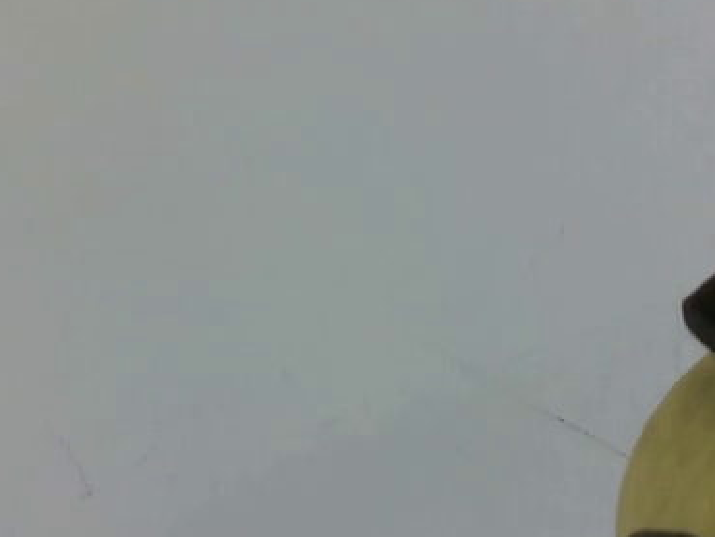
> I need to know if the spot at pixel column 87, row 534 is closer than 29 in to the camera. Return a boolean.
True
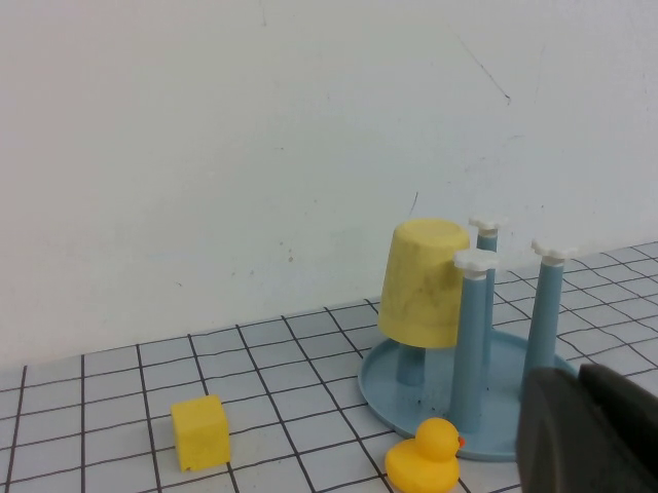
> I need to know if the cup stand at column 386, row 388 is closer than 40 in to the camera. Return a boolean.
True
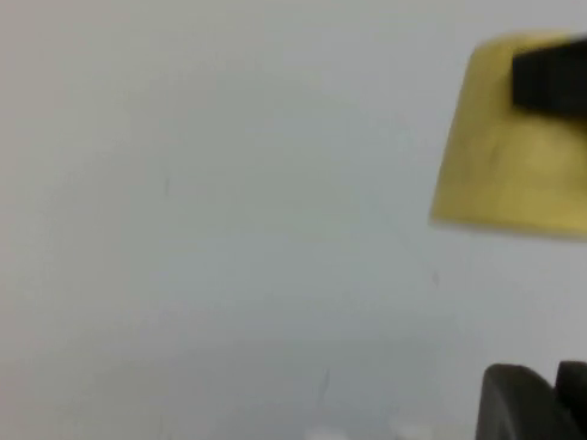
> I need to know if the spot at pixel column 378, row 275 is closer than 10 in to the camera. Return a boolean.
False
